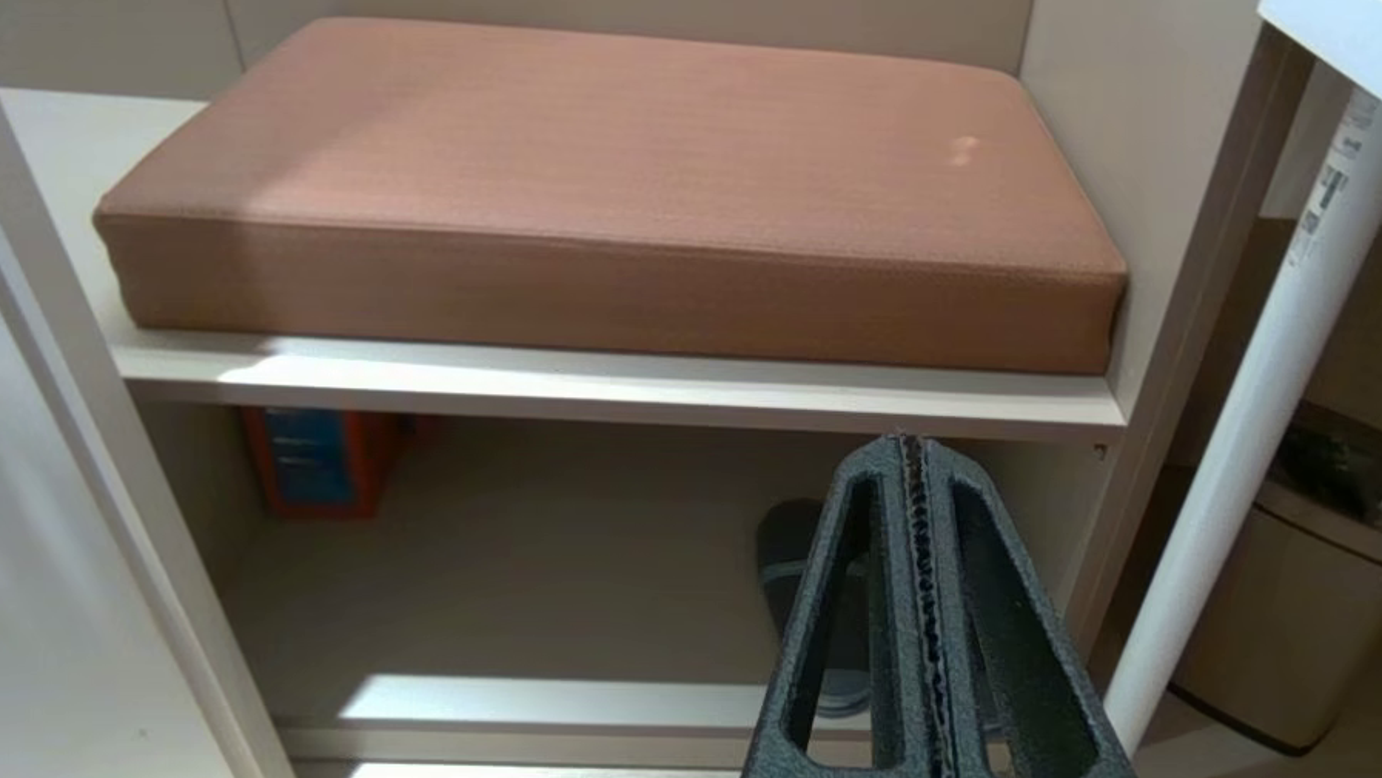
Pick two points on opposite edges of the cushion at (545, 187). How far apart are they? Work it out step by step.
Real size ~ 64.9 cm
Endpoints: (137, 167), (1094, 214)
Apparent size = sqrt((1094 - 137)**2 + (214 - 167)**2) = 958 px
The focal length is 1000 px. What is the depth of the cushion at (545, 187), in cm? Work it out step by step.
Distance from the camera = focal length * real size / apparent size = 1000 * 64.9 / 958 = 67.7 cm
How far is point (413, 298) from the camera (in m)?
0.66
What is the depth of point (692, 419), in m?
0.66
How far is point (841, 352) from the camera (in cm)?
69.1
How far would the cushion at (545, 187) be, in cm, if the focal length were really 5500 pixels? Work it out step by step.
Distance from the camera = focal length * real size / apparent size = 5500 * 64.9 / 958 = 372.6 cm
